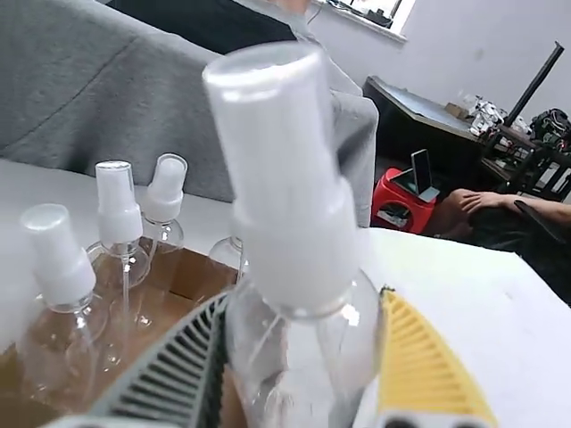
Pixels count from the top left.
Which sits closer to the camera, the spot at <500, 140> or the grey sofa near <89, 89>, in this frame?
Options: the spot at <500, 140> | the grey sofa near <89, 89>
the grey sofa near <89, 89>
What is the true 3D distance from the bottle near <294, 240> to the grey sofa near <89, 89>?
Options: 78.2 centimeters | 42.2 centimeters
42.2 centimeters
Where along the depth axis is the bottle near <294, 240>, counting from the camera?
Options: 3.8 centimeters | 8.2 centimeters
8.2 centimeters
Distance from camera to the spot at <358, 119>: does it exceed 20 centimeters?
Options: No | Yes
Yes
Using depth, how far is the spot at <543, 361> from the spot at <32, 60>?
Options: 186.6 centimeters | 64.6 centimeters | 109.8 centimeters | 38.0 centimeters
64.6 centimeters
Please determine whether the spot at <294, 15> is closer to the camera than the spot at <543, 361>.
Options: Yes | No
No
In this picture, how far from the camera is the spot at <513, 258>?
Options: 68.4 centimeters | 47.1 centimeters
68.4 centimeters
